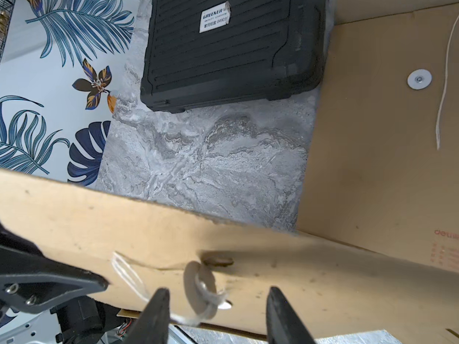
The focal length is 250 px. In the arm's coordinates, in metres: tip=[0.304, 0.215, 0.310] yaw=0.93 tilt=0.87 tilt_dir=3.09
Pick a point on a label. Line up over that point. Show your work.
Label: at (216, 16)
Where the gripper would land: (340, 246)
Offset right in the picture ≈ -0.155 m
Offset up in the picture ≈ 0.358 m
Picture right, in the arm's axes = (cos(yaw), sin(yaw)) = (cos(0.93), sin(0.93)) = (0.598, 0.802)
Picture up, in the arm's axes = (-sin(yaw), cos(yaw)) = (-0.802, 0.598)
Move = offset right · picture right + offset up · picture up = -0.155 · (0.598, 0.802) + 0.358 · (-0.802, 0.598) = (-0.380, 0.090) m
Goal = tip + move = (0.304, 0.215) + (-0.380, 0.090) = (-0.076, 0.305) m
Length of the move = √((-0.380)² + 0.090²) = 0.391 m
Lined up before the move (within 0.02 m)? 0.391 ≥ 0.02, so no
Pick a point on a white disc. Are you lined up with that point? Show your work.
White disc: at (420, 77)
Where the gripper would land: (340, 246)
Offset right in the picture ≈ 0.113 m
Offset up in the picture ≈ 0.200 m
Picture right, in the arm's axes = (cos(yaw), sin(yaw)) = (cos(0.93), sin(0.93)) = (0.598, 0.802)
Picture up, in the arm's axes = (-sin(yaw), cos(yaw)) = (-0.802, 0.598)
Move = offset right · picture right + offset up · picture up = 0.113 · (0.598, 0.802) + 0.200 · (-0.802, 0.598) = (-0.093, 0.210) m
Goal = tip + move = (0.304, 0.215) + (-0.093, 0.210) = (0.211, 0.425) m
Length of the move = √((-0.093)² + 0.210²) = 0.230 m
Lined up (within 0.02 m)? 0.230 ≥ 0.02, so no
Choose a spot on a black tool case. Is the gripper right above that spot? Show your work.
Black tool case: at (257, 58)
Where the gripper would land: (340, 246)
Offset right in the picture ≈ -0.079 m
Offset up in the picture ≈ 0.255 m
Picture right, in the arm's axes = (cos(yaw), sin(yaw)) = (cos(0.93), sin(0.93)) = (0.598, 0.802)
Picture up, in the arm's axes = (-sin(yaw), cos(yaw)) = (-0.802, 0.598)
Move = offset right · picture right + offset up · picture up = -0.079 · (0.598, 0.802) + 0.255 · (-0.802, 0.598) = (-0.252, 0.089) m
Goal = tip + move = (0.304, 0.215) + (-0.252, 0.089) = (0.052, 0.304) m
Length of the move = √((-0.252)² + 0.089²) = 0.267 m
Lined up (within 0.02 m)? 0.267 ≥ 0.02, so no
